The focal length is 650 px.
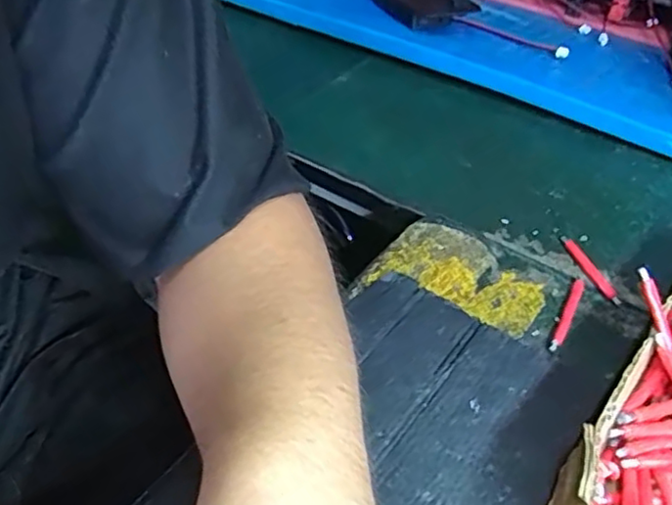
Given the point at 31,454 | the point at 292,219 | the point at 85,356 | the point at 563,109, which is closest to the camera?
the point at 292,219

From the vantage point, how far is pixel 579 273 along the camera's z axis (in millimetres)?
375

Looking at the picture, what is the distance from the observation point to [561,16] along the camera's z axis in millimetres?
625

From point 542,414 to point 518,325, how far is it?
0.199 ft

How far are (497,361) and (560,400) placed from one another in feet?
0.116

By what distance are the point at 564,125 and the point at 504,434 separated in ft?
0.936

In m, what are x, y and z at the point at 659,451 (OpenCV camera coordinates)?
(0.133, 0.082, 0.258)

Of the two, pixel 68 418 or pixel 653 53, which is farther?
pixel 653 53

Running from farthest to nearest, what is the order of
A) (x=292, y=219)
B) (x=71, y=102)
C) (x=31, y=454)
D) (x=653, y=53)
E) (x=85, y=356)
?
(x=653, y=53) → (x=85, y=356) → (x=31, y=454) → (x=292, y=219) → (x=71, y=102)

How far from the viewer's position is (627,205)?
426 millimetres

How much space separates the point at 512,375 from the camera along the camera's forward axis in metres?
0.312

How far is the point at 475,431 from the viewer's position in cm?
29.2

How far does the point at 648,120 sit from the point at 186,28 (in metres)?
0.344

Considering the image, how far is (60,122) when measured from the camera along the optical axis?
25.3cm

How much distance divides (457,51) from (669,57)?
0.584ft

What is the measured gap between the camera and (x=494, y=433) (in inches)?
11.46

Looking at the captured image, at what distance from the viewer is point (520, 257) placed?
384 millimetres

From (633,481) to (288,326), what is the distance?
15.2cm

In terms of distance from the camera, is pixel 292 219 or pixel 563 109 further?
pixel 563 109

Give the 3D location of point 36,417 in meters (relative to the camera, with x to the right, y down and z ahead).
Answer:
(-0.168, 0.094, 0.367)

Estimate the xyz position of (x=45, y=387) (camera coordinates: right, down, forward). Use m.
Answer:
(-0.167, 0.079, 0.378)

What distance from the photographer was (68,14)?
0.221 meters
